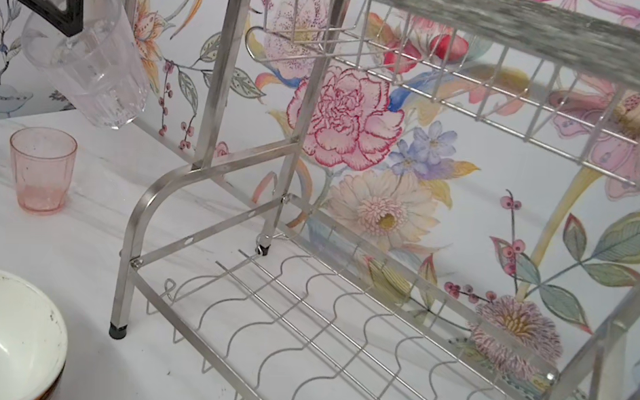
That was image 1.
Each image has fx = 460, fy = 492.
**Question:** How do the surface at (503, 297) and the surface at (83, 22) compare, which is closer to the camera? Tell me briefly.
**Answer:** The closer one is the surface at (83, 22).

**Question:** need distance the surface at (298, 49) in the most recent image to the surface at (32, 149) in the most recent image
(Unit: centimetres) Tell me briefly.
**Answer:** Roughly 37.4 cm.

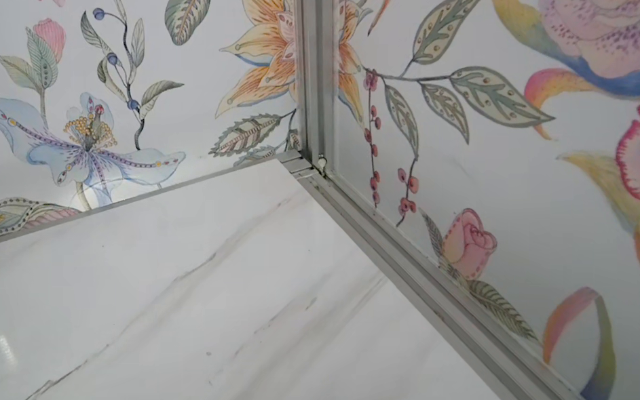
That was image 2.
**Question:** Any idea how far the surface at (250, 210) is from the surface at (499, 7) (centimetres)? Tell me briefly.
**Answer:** ~27.6 cm

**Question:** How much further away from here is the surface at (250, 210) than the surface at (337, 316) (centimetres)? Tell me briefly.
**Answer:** Roughly 11.5 cm.

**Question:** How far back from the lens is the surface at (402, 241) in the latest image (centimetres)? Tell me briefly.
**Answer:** 52.5 cm.

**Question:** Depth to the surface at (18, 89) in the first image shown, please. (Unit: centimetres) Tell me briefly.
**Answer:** About 67.0 cm.

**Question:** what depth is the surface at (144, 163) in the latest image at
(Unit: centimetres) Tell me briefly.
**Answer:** 55.7 cm from the camera.

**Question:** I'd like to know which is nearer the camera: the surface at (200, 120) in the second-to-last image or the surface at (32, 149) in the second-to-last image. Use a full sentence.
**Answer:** The nearer one is the surface at (32, 149) in the second-to-last image.

